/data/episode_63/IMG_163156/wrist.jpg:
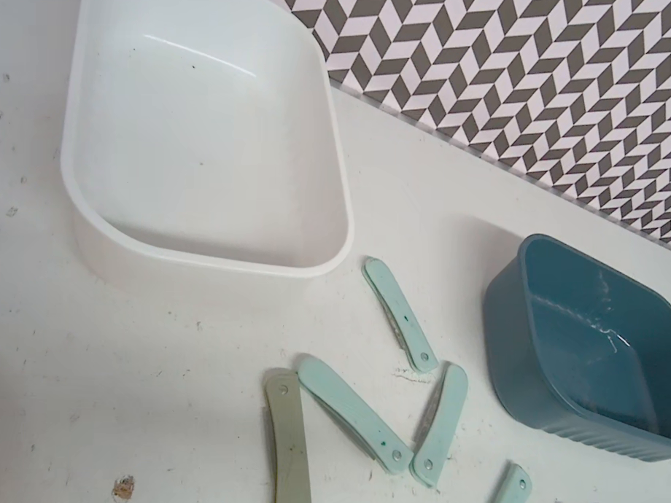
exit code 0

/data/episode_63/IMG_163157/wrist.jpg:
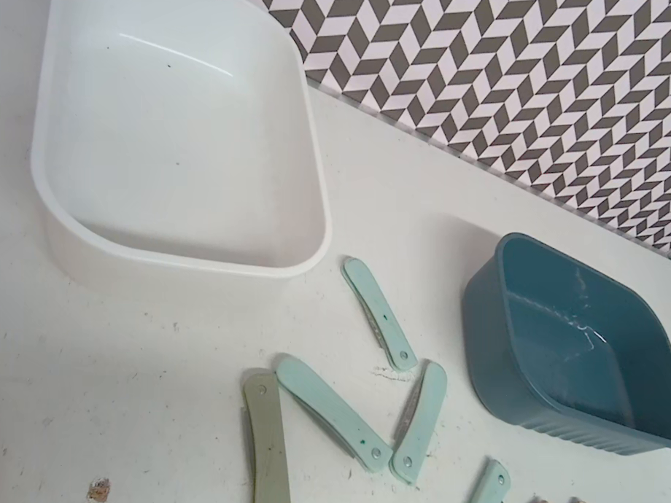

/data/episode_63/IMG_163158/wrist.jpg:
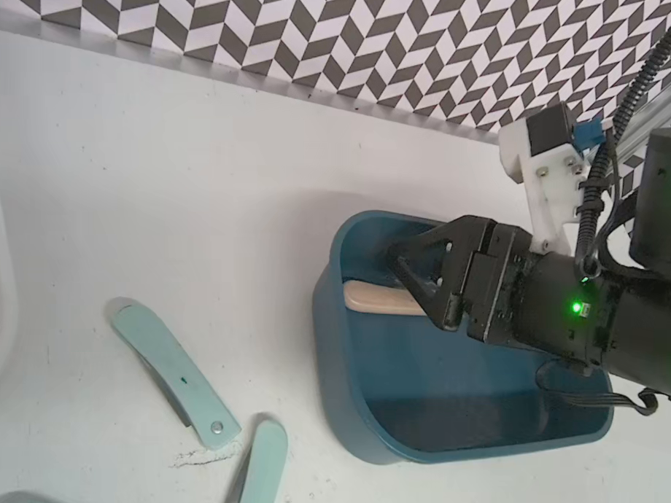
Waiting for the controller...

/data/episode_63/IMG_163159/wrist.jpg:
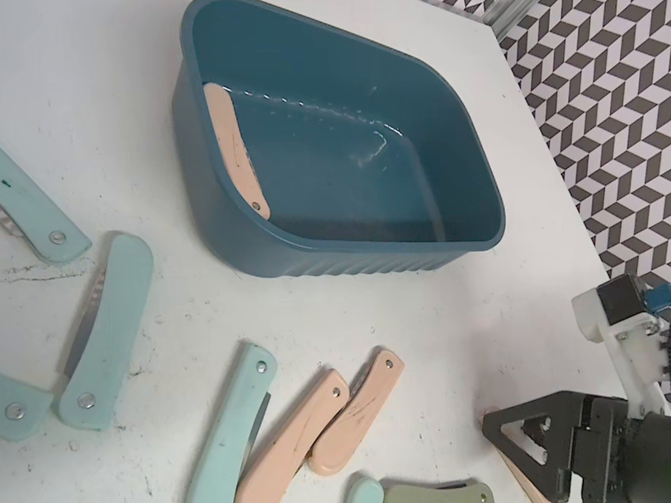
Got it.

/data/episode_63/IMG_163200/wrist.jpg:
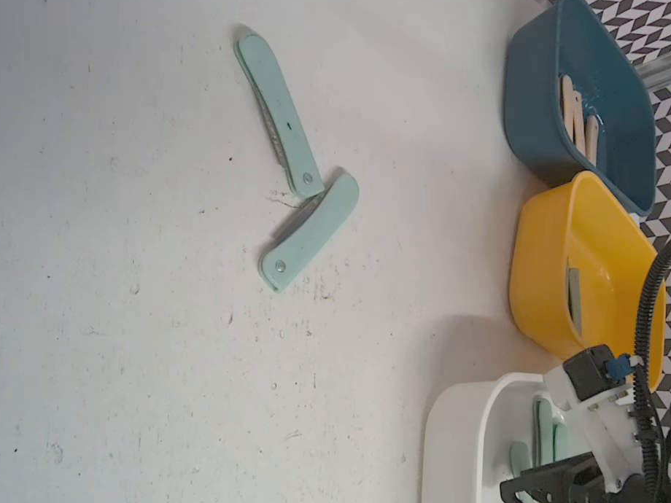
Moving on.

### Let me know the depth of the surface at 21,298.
approx. 9.2 inches

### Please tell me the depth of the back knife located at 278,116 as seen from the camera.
approx. 12.8 inches

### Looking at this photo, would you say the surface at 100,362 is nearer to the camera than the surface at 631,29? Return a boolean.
true

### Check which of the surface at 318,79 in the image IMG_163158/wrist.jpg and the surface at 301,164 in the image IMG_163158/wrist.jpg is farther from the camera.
the surface at 318,79 in the image IMG_163158/wrist.jpg

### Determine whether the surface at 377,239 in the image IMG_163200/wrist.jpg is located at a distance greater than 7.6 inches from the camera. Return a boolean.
true

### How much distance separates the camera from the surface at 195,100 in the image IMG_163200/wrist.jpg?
approx. 12.0 inches

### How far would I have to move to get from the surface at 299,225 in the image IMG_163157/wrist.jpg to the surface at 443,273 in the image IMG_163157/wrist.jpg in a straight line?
approx. 7.1 inches

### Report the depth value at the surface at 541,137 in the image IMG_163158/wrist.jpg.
approx. 12.0 inches

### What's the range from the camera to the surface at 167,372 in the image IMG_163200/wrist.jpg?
approx. 10.6 inches

